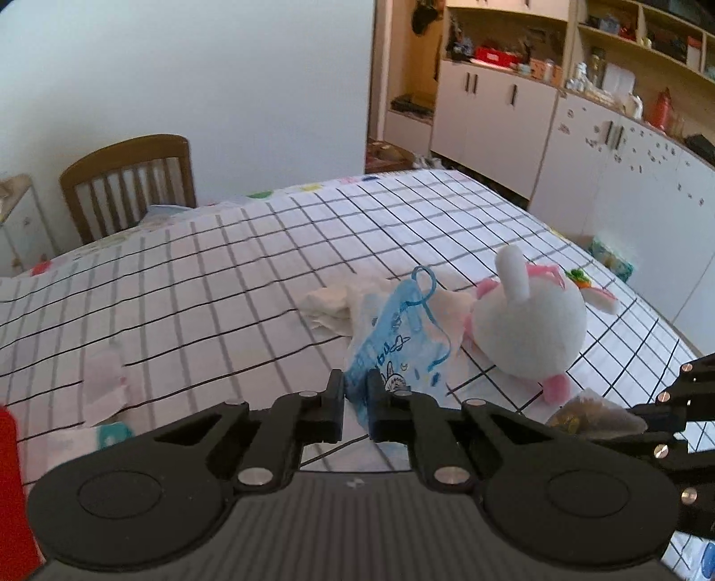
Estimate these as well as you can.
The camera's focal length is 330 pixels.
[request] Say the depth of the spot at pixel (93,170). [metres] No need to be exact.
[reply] 0.72 metres
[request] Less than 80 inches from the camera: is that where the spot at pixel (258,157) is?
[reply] Yep
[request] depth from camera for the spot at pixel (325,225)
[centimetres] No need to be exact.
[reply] 44 centimetres
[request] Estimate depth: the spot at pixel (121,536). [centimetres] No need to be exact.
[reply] 3 centimetres
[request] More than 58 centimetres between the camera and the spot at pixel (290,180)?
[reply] Yep
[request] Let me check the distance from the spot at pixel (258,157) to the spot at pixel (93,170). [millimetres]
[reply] 596 millimetres
